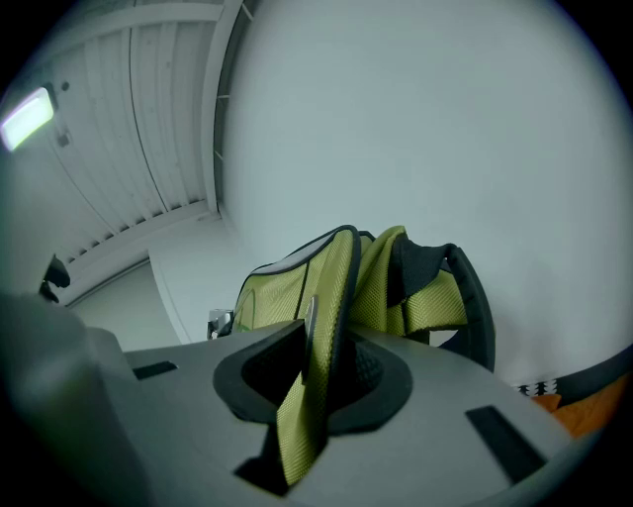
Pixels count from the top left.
how much further is the surface at [274, 169] than the surface at [355, 148] from the cam
Give it in inches. Answer in a sentence.
Depth-wise, the surface at [274, 169] exceeds the surface at [355, 148] by 10.2 inches.
Is the distance from the camera to the surface at [343, 297] smaller than the distance from the camera to the surface at [188, 325]? True or false?
true
dist the surface at [361, 301] to the surface at [274, 169]? Give it in inches. Answer in a sentence.
The distance separating the surface at [361, 301] and the surface at [274, 169] is roughly 27.1 inches.
Estimate the distance that separates the surface at [343, 297] and the surface at [355, 148]. Give it in inches. Reply in plain English.
Straight-line distance, the surface at [343, 297] to the surface at [355, 148]: 16.3 inches.
Report the depth value at the surface at [364, 186]. Give it in inches. Answer in a sentence.
Looking through the camera, the surface at [364, 186] is about 15.5 inches away.
How far away does the surface at [202, 314] sit from the point where this was shot? Give it in inches. Answer in a sentence.
Looking through the camera, the surface at [202, 314] is about 50.1 inches away.
depth from camera for the surface at [361, 301]
Give it in inches. Answer in a sentence.
The camera depth at the surface at [361, 301] is 3.9 inches.
how far between the surface at [364, 186] and the surface at [188, 325]
Give it in inches. Answer in a sentence.
A string stretched from the surface at [364, 186] to the surface at [188, 325] would measure 76.7 inches.
